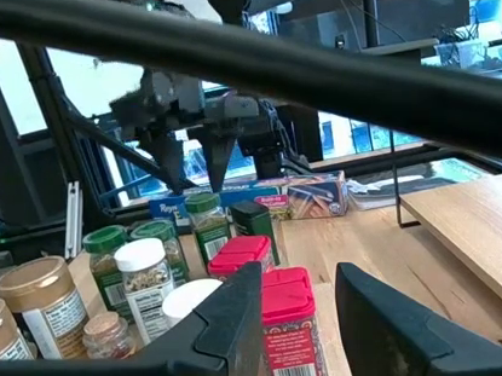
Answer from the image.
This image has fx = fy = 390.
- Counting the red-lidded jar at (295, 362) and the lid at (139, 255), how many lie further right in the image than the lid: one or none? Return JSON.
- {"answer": "one"}
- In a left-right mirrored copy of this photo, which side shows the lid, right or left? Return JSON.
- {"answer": "right"}
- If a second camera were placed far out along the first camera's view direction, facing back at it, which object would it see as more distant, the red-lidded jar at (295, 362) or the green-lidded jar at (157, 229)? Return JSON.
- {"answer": "the red-lidded jar"}
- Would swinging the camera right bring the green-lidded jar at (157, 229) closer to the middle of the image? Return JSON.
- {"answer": "no"}
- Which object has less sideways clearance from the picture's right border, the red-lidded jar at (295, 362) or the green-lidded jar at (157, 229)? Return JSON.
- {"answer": "the red-lidded jar"}
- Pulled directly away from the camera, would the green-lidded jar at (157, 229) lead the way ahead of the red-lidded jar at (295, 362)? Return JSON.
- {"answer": "yes"}
